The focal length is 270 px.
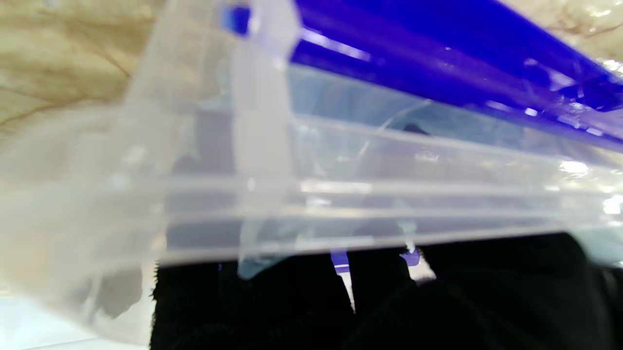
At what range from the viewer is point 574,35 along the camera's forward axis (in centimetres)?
9.8

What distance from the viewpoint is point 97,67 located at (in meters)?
0.08

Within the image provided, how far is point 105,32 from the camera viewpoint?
0.236 ft

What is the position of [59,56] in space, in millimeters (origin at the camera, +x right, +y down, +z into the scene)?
(-72, -34, 75)

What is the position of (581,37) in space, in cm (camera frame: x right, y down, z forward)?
(10.4, -5.3, 10.0)

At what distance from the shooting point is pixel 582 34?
9.8 cm

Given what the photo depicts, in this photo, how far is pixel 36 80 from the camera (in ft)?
0.26

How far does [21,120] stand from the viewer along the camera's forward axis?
0.298 feet

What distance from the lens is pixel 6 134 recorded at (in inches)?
3.73

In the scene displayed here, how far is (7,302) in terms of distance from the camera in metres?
0.26

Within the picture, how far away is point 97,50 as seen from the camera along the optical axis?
7.5 centimetres

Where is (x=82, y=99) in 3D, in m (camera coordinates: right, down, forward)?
(-0.077, -0.025, 0.088)
